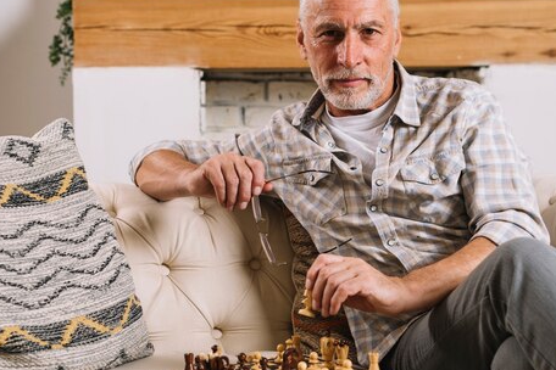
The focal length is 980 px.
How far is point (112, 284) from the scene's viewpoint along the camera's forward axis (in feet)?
5.44

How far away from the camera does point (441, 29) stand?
3764mm

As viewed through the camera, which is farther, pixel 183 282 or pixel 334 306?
pixel 183 282

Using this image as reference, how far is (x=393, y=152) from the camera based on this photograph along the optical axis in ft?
6.00

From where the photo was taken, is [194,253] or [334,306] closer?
[334,306]

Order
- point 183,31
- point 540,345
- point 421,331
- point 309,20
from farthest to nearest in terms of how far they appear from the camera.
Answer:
point 183,31 → point 309,20 → point 421,331 → point 540,345

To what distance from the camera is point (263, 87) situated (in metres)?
4.02

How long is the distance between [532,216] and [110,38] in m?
2.32

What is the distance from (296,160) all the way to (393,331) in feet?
1.34

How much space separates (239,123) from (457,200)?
7.48 feet

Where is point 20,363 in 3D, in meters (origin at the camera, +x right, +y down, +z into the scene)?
(-0.39, 0.27, 1.48)

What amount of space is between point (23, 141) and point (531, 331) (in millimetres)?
920

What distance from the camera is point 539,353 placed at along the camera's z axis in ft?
4.38

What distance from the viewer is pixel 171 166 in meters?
1.91

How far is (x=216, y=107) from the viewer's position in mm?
3999

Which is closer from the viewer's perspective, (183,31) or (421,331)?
(421,331)

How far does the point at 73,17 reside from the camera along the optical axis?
3686mm

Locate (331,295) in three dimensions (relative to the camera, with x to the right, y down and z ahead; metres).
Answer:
(0.08, 0.17, 1.54)

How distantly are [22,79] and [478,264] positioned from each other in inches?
116

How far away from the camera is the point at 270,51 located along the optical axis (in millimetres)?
3700

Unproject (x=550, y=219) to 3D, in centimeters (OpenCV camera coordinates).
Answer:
(54, 7, 195)

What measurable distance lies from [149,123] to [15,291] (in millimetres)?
2322

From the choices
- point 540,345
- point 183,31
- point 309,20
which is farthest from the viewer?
point 183,31
